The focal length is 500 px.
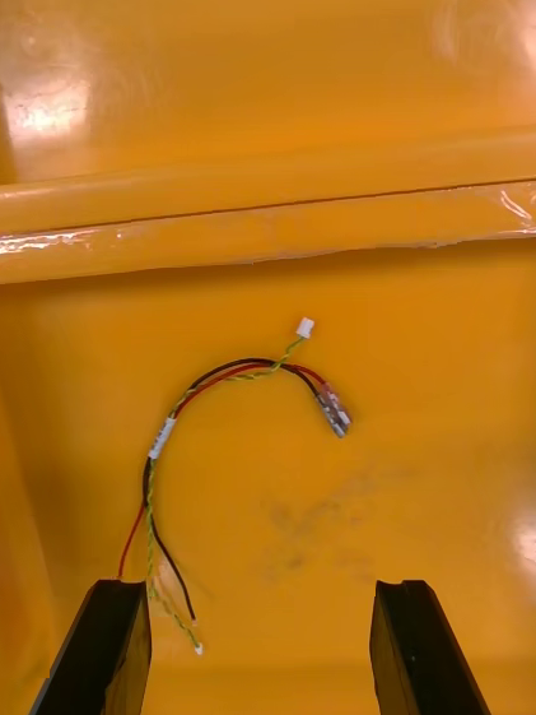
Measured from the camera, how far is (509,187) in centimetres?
14.6

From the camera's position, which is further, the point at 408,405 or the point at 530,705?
the point at 530,705

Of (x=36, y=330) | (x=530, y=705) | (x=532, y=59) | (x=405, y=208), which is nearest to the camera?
(x=405, y=208)

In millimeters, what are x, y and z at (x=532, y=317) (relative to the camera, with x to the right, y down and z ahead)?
(117, -17, 221)

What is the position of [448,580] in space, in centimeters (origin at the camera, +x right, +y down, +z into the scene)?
(9.3, 11.5, 26.0)

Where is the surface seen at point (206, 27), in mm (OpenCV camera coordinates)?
(-24, -131, 196)

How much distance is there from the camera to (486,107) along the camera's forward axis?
7.85 inches

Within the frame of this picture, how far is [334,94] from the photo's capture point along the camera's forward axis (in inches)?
7.91

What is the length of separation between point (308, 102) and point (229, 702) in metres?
0.32

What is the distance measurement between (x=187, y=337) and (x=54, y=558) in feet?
0.48

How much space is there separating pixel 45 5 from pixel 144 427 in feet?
0.61

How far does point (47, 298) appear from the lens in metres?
0.23

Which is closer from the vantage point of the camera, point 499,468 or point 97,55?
point 97,55

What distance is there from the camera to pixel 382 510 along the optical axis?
0.25 meters

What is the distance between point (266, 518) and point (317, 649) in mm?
86

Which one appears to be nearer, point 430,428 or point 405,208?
point 405,208

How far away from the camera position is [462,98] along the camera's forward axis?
199 millimetres

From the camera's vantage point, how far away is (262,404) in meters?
0.24

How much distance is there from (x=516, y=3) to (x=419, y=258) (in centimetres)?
10.1

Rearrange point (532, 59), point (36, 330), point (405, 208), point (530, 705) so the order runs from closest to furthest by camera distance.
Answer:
point (405, 208) < point (532, 59) < point (36, 330) < point (530, 705)

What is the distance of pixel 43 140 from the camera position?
212mm

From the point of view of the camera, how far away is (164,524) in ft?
0.85

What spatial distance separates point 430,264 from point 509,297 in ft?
0.12
